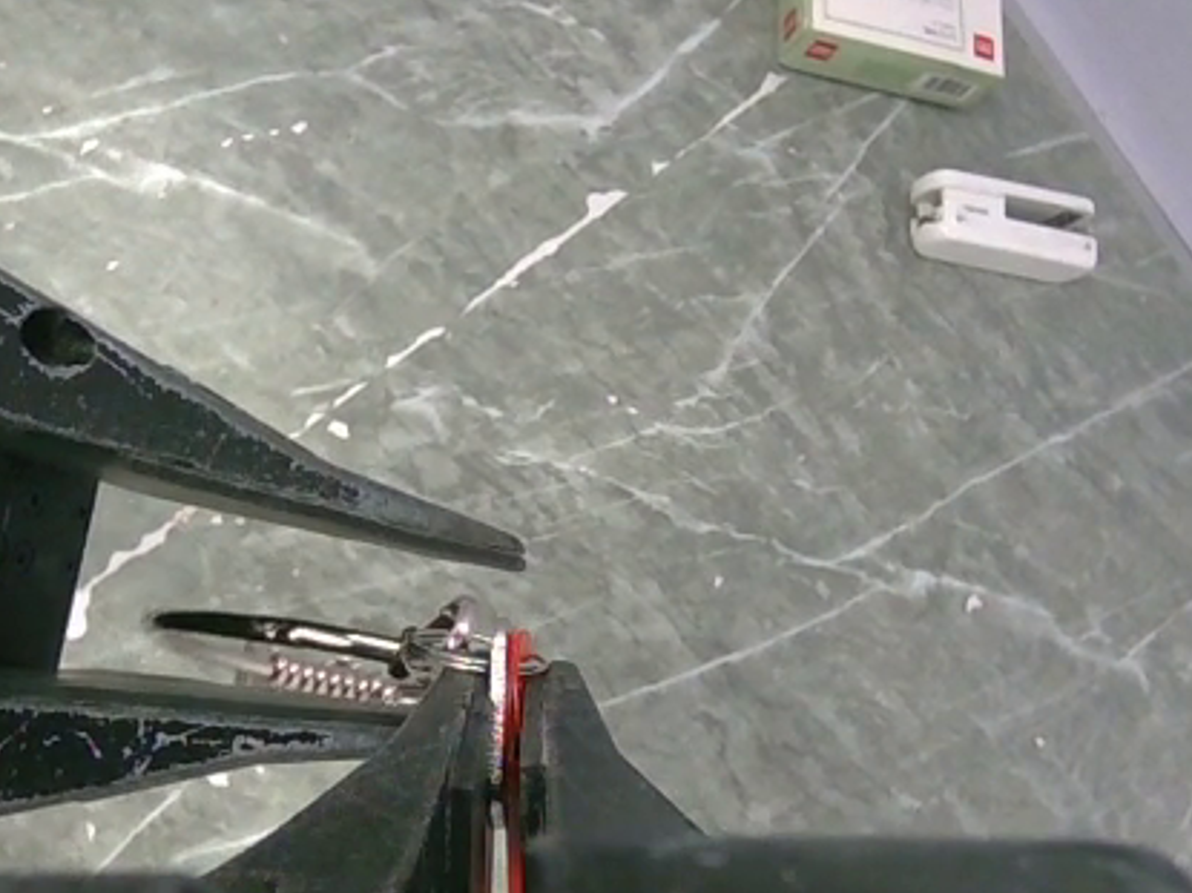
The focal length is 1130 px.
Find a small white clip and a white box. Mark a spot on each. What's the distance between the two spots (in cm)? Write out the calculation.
Small white clip: pixel (975, 219), depth ≈ 55.4 cm
White box: pixel (877, 18), depth ≈ 53.9 cm
Offset across the image ≈ 10.6 cm
Depth offset = 55.4 - 53.9 = 1.5 cm
Total distance = √(offset across the image² + depth offset²) = √(10.6² + 1.5²) = 10.7 cm
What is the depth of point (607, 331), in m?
0.503
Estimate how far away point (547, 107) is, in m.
0.508
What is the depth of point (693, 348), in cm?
51.7
